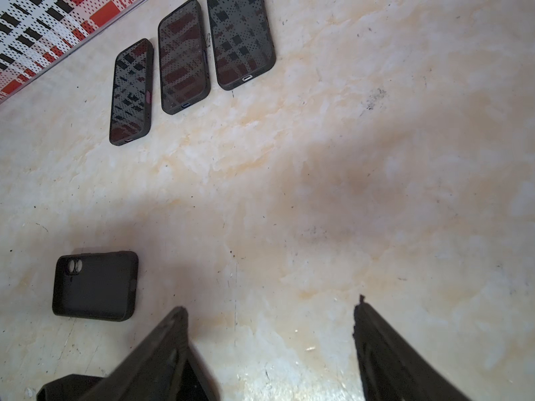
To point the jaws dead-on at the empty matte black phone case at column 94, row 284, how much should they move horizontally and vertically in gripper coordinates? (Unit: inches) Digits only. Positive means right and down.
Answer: -8.9, 5.6
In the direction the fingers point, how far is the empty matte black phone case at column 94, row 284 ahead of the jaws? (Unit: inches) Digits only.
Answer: 6.0
